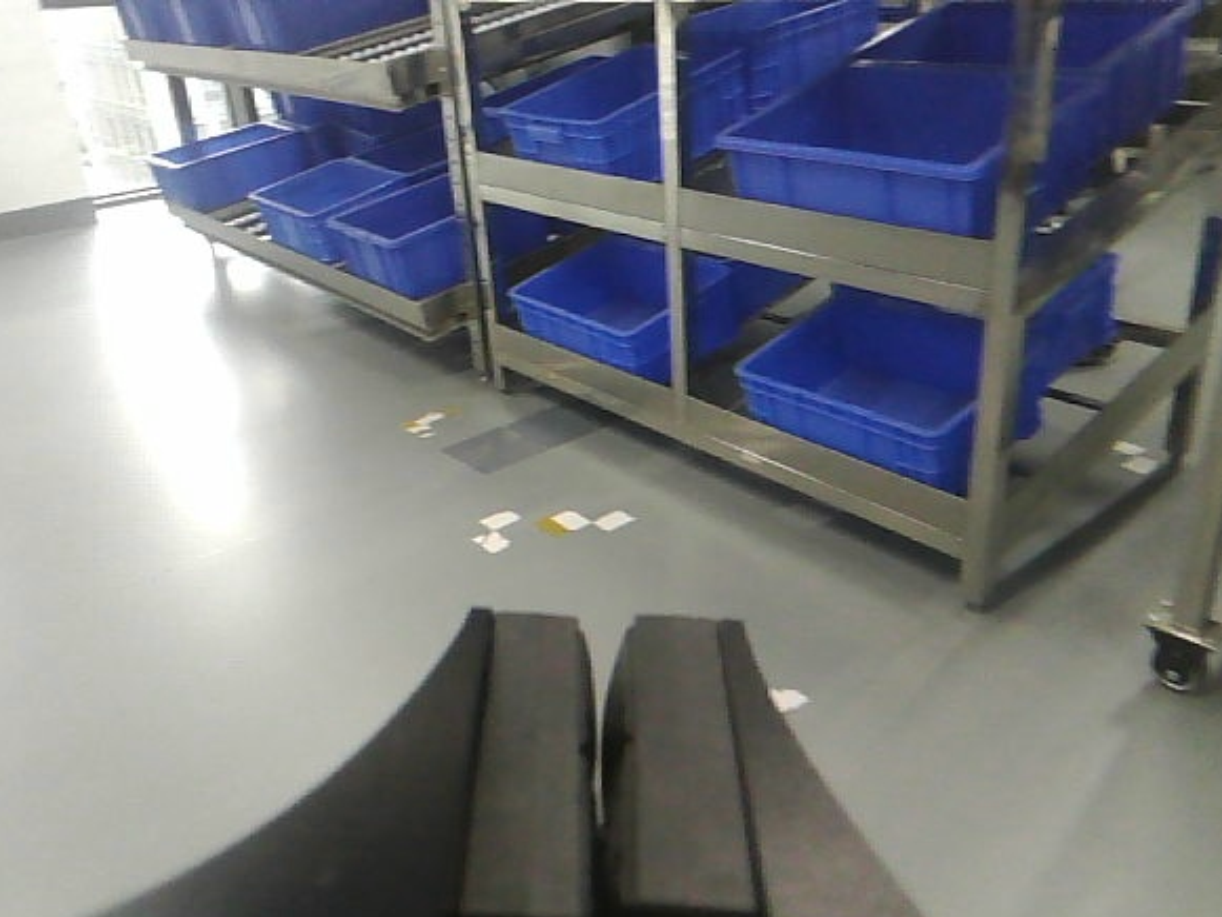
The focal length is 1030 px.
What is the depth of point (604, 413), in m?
2.45
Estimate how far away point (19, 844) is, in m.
1.37
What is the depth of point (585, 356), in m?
2.29
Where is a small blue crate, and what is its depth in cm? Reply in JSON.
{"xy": [314, 194], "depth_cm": 302.2}
